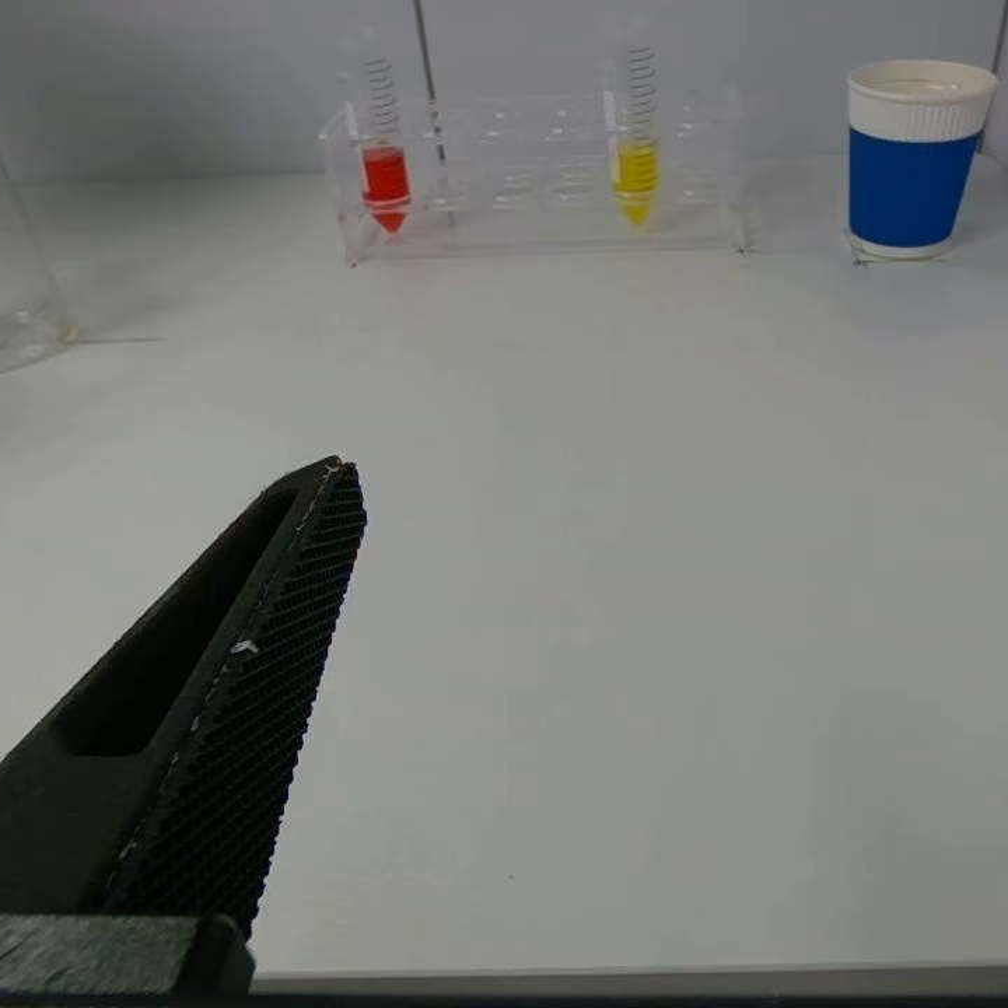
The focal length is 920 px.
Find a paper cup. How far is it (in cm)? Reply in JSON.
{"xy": [923, 100], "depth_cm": 45.3}
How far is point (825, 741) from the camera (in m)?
0.259
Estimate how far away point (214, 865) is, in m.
0.080
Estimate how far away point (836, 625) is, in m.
0.295
